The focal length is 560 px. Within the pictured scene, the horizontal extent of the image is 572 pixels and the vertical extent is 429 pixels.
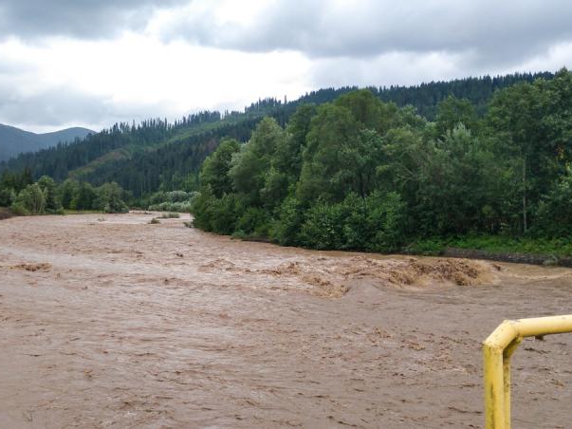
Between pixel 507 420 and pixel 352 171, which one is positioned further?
pixel 352 171

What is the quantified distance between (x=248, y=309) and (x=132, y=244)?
2282 centimetres

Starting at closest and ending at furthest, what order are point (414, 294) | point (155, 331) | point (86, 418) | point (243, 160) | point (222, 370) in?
point (86, 418) < point (222, 370) < point (155, 331) < point (414, 294) < point (243, 160)

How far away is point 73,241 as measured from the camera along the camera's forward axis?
127ft

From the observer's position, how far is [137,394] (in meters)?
9.19

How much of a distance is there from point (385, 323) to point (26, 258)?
2038 centimetres

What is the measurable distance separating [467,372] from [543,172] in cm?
2390

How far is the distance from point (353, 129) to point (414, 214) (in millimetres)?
7510

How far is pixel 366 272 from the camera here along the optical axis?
2405 cm

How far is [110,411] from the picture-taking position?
846 centimetres

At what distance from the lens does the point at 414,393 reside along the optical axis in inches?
375

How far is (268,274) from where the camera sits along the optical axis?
78.5 feet

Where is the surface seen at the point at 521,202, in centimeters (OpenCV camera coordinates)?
(1296, -65, 3163)

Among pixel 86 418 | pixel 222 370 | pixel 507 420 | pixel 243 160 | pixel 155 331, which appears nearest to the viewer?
pixel 507 420

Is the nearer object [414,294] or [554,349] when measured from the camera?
[554,349]

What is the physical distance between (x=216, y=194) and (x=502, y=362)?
5255 centimetres

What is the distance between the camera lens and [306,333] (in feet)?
45.2

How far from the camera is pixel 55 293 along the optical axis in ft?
60.6

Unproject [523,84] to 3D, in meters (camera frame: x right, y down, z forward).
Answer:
(13.01, -7.11, 31.49)

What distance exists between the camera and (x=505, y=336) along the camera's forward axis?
98.1 inches

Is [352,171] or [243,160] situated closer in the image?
[352,171]

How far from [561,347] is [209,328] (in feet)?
26.2

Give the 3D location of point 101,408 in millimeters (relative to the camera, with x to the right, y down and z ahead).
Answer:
(-2837, 2975, 8559)
